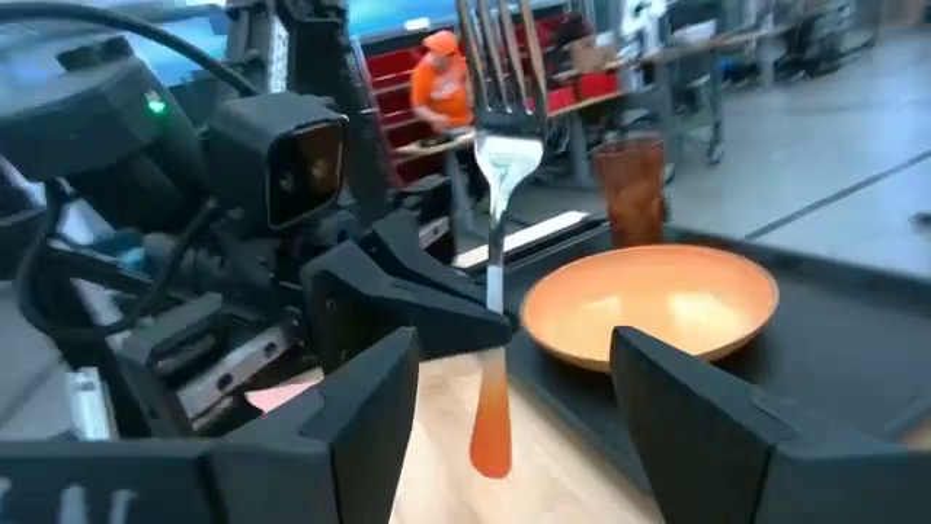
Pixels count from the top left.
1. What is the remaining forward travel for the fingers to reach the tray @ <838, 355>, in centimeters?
The tray @ <838, 355>: 23cm.
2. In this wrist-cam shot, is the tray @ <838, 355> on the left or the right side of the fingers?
I'm going with right.
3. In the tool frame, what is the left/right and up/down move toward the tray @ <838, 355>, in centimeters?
It's 29cm right and 15cm down in the gripper's frame.
